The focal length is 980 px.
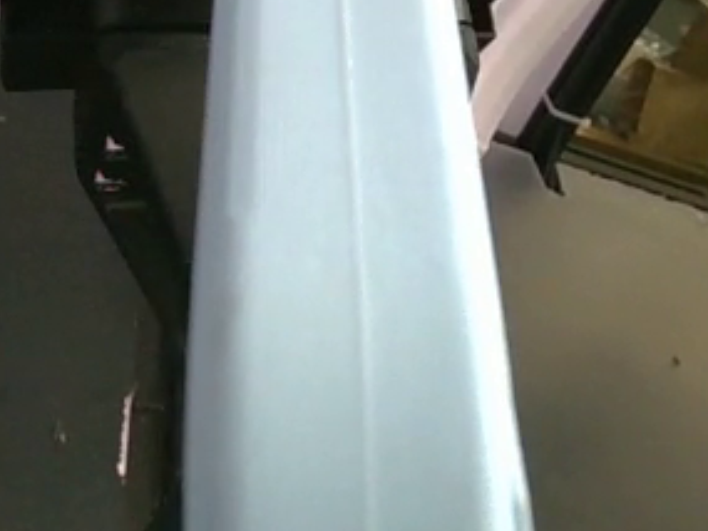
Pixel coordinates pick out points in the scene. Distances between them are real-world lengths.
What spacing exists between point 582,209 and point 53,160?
436 mm

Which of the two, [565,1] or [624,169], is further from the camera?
[624,169]

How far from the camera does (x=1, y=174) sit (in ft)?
1.755

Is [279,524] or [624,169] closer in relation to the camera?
[279,524]

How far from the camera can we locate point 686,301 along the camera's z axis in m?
0.763

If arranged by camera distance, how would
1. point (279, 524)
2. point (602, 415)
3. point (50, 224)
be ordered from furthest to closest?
point (602, 415) > point (50, 224) > point (279, 524)

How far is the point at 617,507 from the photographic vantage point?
1.809 ft

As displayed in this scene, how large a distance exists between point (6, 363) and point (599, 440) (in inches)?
13.34

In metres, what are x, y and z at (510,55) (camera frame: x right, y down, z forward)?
(0.069, -0.093, 0.426)

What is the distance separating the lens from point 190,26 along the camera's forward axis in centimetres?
16.3

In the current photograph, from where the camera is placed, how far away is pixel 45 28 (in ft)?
0.588

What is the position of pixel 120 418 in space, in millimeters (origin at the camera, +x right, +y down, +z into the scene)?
(-106, 69, 452)

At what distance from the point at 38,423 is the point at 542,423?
0.944 ft

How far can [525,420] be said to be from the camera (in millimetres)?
574

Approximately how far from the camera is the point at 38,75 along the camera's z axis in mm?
194

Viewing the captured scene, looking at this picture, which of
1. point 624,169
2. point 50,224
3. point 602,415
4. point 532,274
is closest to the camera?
point 50,224

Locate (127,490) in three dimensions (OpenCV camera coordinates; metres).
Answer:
(-0.096, 0.094, 0.424)

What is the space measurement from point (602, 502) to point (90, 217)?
0.322 metres

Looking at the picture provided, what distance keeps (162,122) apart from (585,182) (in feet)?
2.378

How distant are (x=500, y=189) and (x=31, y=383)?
1.420 ft

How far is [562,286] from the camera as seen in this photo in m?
0.703

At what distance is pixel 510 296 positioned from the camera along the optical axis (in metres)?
0.663

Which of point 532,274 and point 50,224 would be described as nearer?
point 50,224
